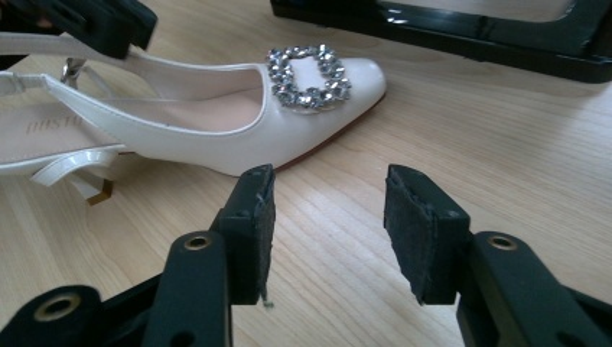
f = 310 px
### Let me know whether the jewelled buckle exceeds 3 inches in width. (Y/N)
N

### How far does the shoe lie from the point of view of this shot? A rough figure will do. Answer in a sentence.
It's roughly 8 inches from the lens.

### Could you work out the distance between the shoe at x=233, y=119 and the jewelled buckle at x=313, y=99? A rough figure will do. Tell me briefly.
About 3 inches apart.

